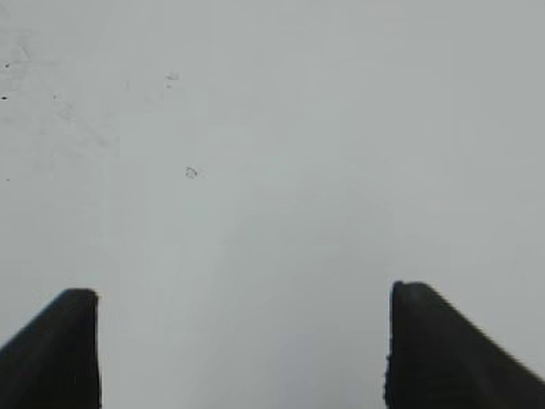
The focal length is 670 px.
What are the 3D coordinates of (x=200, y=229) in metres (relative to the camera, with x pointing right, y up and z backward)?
(-0.042, -0.014, -0.388)

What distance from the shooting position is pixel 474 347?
9.5cm

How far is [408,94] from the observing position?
47.2cm

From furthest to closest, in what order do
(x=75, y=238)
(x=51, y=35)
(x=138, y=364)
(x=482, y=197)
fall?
(x=51, y=35)
(x=482, y=197)
(x=75, y=238)
(x=138, y=364)

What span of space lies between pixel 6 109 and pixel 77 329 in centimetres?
36.3

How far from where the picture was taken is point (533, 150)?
0.452 metres

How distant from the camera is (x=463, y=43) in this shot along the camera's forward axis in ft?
1.671

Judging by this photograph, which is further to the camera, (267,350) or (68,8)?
(68,8)

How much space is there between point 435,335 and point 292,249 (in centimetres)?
29.0

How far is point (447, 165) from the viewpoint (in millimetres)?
436

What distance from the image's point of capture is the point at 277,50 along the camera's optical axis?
48.5 centimetres

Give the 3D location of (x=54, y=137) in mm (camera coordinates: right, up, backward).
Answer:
(-136, 42, -418)

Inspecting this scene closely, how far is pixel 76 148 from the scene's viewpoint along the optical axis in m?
0.415

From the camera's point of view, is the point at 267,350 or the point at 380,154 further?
the point at 380,154

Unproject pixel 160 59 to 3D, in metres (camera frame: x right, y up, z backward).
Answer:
(-0.078, 0.101, -0.467)

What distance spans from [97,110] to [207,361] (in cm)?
18.5

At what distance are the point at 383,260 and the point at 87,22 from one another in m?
0.272

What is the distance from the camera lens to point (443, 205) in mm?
417

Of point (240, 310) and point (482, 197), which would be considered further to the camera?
point (482, 197)

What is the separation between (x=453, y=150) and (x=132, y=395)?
25.4 centimetres

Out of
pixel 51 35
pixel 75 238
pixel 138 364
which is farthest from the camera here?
pixel 51 35

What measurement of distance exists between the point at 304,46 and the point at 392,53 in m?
0.065

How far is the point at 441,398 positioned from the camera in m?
0.095
